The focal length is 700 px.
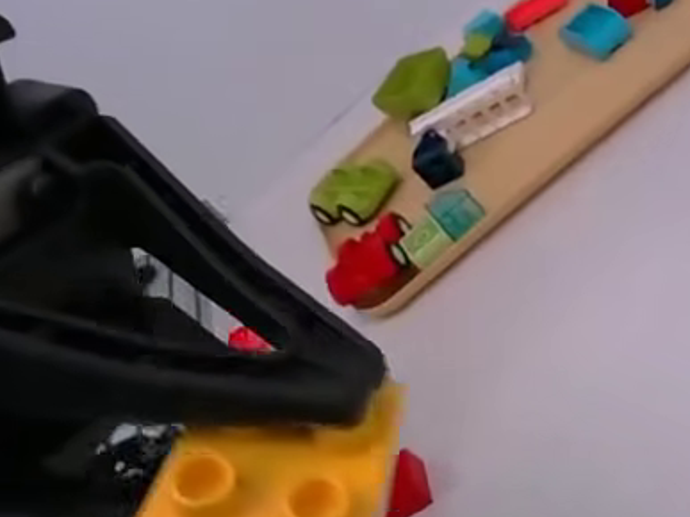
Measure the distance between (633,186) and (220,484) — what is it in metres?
0.415

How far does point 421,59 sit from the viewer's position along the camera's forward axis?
69.0 centimetres

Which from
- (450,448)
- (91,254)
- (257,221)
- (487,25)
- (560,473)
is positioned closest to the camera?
(91,254)

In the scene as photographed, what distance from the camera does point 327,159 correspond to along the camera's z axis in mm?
804

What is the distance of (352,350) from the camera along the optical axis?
0.107 m

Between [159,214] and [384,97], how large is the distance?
592 millimetres

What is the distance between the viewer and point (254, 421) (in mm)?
99

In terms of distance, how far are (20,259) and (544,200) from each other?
0.429m

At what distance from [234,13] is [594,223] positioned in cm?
49.7

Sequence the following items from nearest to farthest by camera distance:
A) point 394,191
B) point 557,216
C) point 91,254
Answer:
point 91,254
point 557,216
point 394,191

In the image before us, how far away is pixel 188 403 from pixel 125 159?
55mm

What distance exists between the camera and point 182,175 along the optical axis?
2.805 feet

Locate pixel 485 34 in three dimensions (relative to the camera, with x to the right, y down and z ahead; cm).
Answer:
(13.4, -21.0, 67.6)

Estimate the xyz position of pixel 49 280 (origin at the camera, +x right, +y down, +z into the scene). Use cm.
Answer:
(-5.2, 0.4, 12.5)

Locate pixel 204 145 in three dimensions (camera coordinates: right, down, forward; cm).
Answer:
(-16.4, -13.1, 84.1)

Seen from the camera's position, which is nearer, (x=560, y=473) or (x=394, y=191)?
(x=560, y=473)

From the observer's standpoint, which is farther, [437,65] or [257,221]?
[257,221]

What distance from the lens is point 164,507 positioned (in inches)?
3.65

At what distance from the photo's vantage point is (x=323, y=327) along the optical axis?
110mm

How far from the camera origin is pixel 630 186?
450mm

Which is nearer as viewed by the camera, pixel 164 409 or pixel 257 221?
pixel 164 409

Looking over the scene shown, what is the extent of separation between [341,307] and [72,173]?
18.22 inches

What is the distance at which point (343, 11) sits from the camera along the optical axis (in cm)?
80.8
